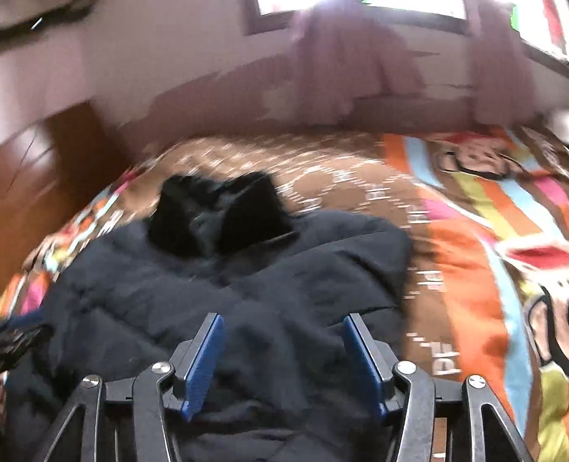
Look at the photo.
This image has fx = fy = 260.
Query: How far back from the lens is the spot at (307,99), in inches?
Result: 32.8 in
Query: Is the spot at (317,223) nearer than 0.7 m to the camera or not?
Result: yes
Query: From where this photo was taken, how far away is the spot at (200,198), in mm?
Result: 406 mm
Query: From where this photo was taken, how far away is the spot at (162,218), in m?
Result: 0.369 m
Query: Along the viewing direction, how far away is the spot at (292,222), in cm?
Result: 33.0 cm
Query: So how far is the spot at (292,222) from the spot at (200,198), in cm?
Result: 17.5 cm
